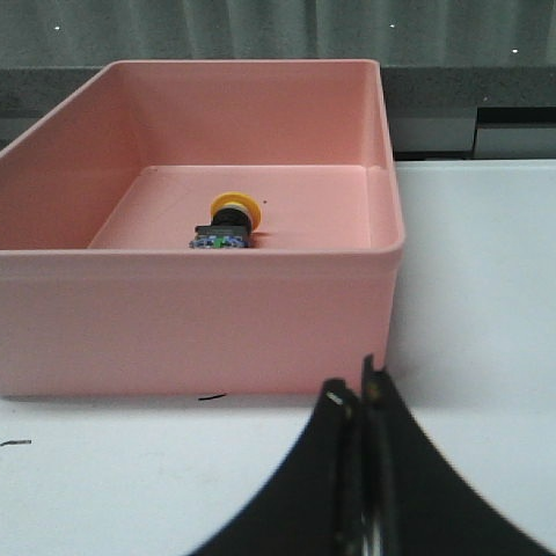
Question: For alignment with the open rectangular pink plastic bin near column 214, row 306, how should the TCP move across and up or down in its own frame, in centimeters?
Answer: 6.9 left; 4.5 down

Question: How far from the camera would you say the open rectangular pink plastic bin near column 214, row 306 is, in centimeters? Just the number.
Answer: 27.7

